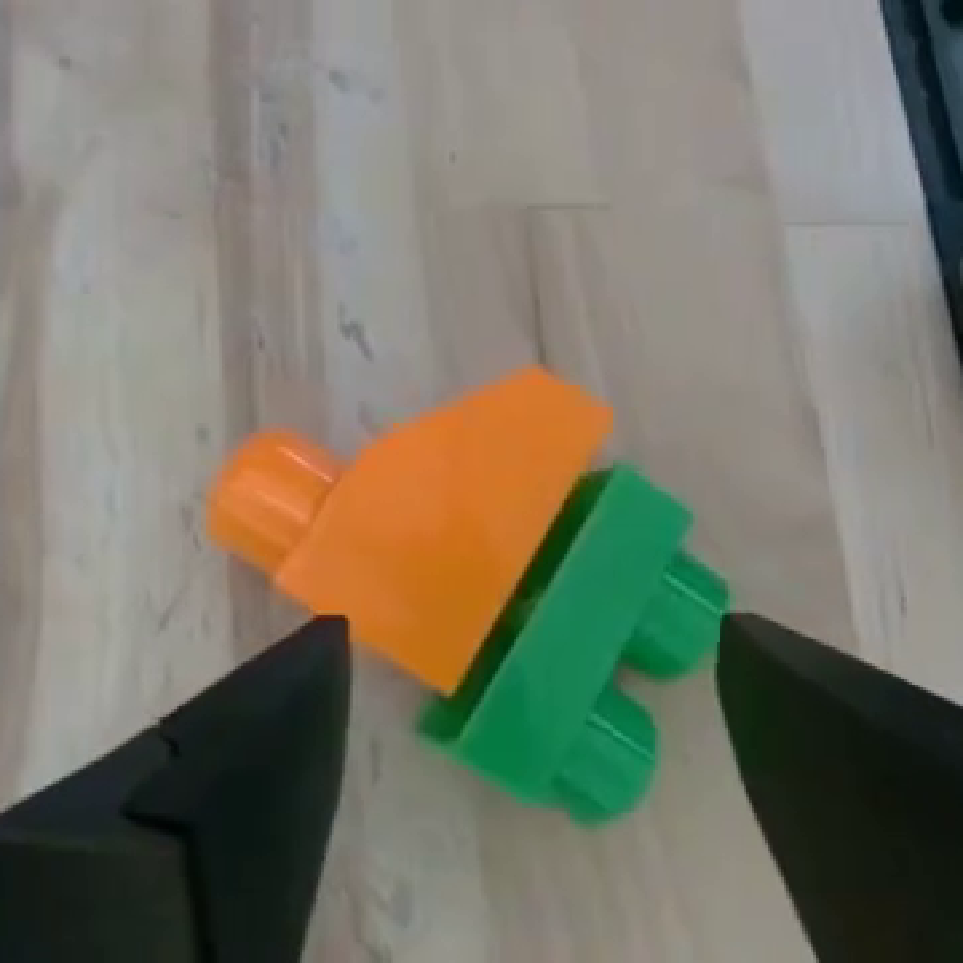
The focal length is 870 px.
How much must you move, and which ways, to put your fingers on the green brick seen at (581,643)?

1.4 cm to the right, then 2.4 cm down, then 4.2 cm forward

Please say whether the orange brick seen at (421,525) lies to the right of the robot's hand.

no

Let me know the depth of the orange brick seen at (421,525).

15.5 cm

